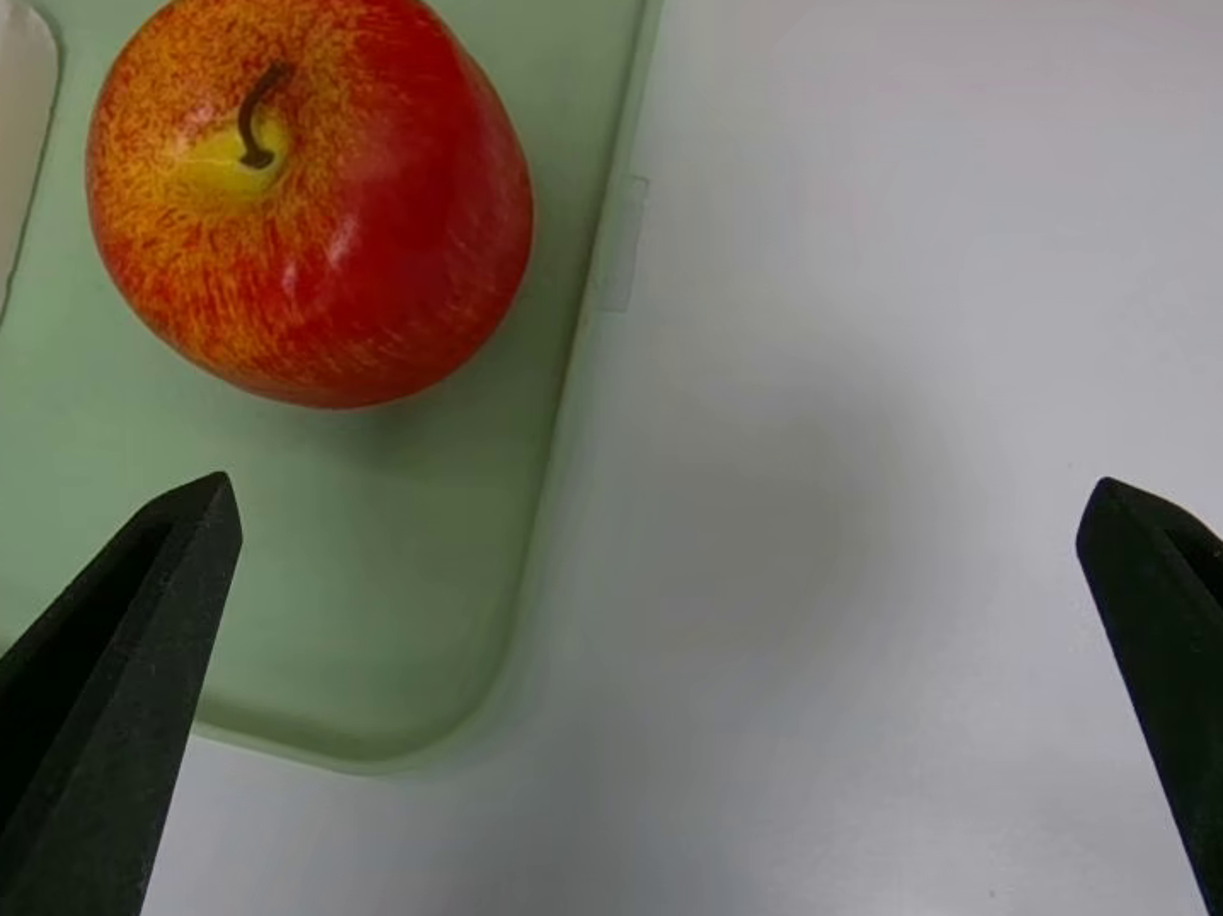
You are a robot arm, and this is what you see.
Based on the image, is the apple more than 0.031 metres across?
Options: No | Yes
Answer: Yes
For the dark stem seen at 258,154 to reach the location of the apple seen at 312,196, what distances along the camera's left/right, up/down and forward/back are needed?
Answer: Right by 0.012 metres, then down by 0.011 metres, then back by 0.012 metres.
